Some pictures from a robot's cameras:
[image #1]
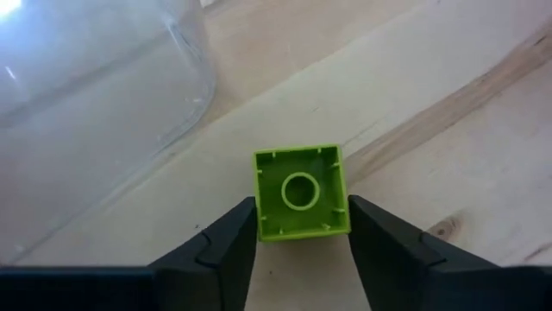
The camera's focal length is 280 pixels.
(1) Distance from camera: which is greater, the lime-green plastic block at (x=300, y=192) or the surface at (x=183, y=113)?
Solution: The surface at (x=183, y=113).
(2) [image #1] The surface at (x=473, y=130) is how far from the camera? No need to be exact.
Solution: Around 0.12 metres.
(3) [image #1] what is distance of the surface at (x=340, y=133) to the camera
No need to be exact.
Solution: Around 0.12 metres.
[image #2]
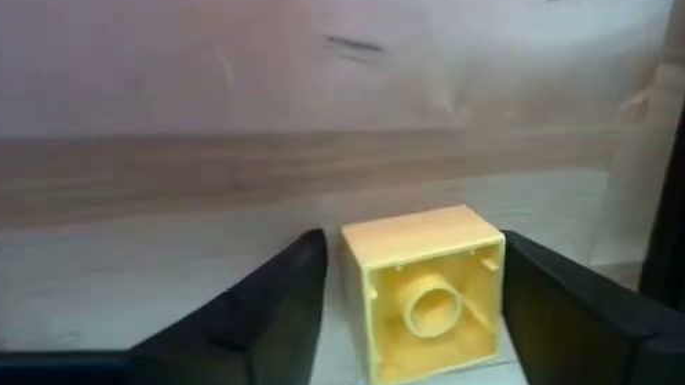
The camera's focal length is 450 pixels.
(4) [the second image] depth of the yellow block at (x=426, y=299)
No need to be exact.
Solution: Around 0.10 metres.
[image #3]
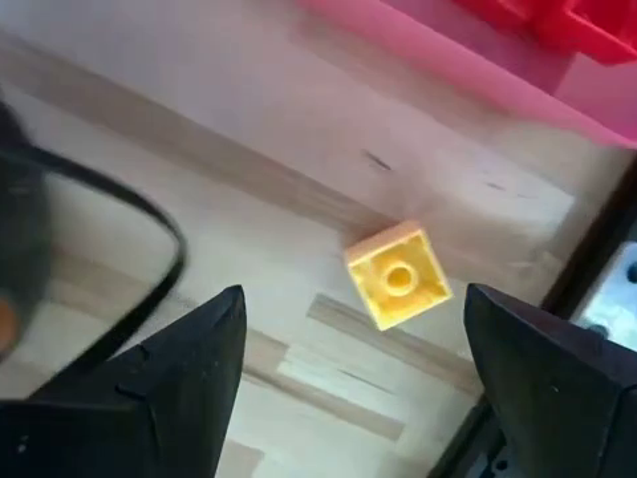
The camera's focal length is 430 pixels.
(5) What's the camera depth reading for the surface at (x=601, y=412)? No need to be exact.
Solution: Around 0.06 metres.
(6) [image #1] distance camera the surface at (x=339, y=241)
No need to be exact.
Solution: Around 0.12 metres.
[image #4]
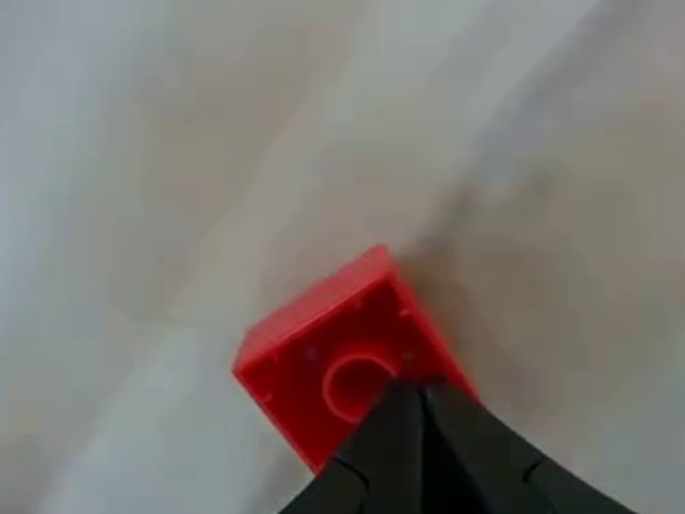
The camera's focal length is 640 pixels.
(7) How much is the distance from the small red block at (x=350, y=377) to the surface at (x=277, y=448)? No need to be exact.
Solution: Around 0.03 metres.
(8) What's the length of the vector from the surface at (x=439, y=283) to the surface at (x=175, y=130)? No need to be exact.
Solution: Around 0.06 metres.
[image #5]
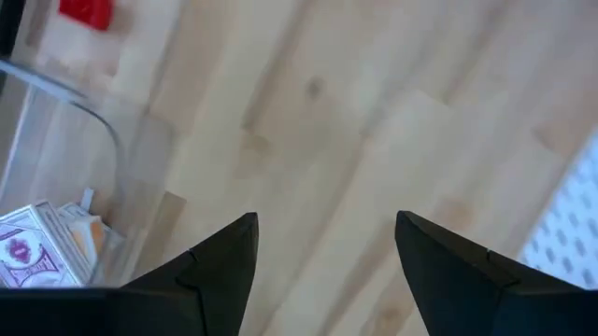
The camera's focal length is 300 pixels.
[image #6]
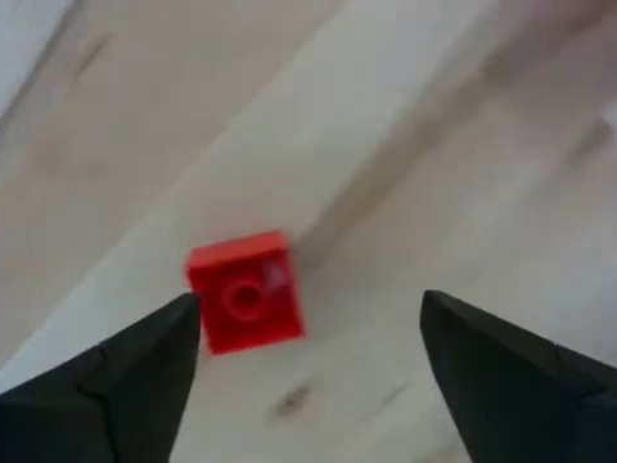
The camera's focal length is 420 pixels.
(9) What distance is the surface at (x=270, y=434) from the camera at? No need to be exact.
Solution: Around 0.17 metres.
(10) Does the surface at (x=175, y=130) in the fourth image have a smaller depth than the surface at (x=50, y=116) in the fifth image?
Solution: Yes.
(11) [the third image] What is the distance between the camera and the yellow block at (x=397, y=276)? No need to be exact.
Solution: Around 0.17 metres.
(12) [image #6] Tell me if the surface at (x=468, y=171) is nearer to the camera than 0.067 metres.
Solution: No.
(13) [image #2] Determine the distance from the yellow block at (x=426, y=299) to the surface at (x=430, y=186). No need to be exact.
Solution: Around 0.03 metres.
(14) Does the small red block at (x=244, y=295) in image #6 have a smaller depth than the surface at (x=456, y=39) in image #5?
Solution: Yes.
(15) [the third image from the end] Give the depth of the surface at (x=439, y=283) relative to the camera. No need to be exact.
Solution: Around 0.12 metres.
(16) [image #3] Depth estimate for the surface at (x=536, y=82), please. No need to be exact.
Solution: Around 0.17 metres.
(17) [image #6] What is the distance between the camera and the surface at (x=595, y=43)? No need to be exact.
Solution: Around 0.14 metres.
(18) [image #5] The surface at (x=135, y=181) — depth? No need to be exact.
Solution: Around 0.32 metres.
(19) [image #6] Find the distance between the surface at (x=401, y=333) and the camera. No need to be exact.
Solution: Around 0.16 metres.
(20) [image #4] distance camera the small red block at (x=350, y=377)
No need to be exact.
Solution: Around 0.11 metres.
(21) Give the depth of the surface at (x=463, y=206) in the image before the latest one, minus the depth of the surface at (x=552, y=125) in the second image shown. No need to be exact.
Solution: 0.21 metres.
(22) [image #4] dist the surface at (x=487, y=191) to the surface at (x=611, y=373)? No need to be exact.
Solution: Around 0.05 metres.
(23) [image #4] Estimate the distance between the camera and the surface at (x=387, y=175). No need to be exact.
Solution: Around 0.12 metres.
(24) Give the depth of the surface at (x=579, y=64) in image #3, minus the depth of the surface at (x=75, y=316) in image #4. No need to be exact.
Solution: 0.04 metres.
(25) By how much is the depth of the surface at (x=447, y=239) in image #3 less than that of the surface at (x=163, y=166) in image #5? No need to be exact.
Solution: 0.13 metres.
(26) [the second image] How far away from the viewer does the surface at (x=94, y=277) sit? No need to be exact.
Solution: Around 0.10 metres.
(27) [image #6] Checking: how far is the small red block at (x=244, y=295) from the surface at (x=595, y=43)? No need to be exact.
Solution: Around 0.14 metres.
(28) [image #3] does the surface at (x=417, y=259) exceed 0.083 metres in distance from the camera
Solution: Yes.
